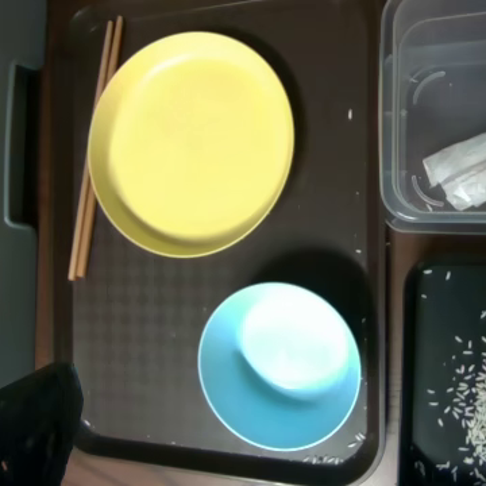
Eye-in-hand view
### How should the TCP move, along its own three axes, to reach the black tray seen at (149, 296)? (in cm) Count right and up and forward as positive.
(-12.8, -13.5, 26.2)

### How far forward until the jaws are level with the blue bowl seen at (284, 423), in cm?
17.3

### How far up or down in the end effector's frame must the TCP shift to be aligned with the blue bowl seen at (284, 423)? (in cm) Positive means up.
-19.3

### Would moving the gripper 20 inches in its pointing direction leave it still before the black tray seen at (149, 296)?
no

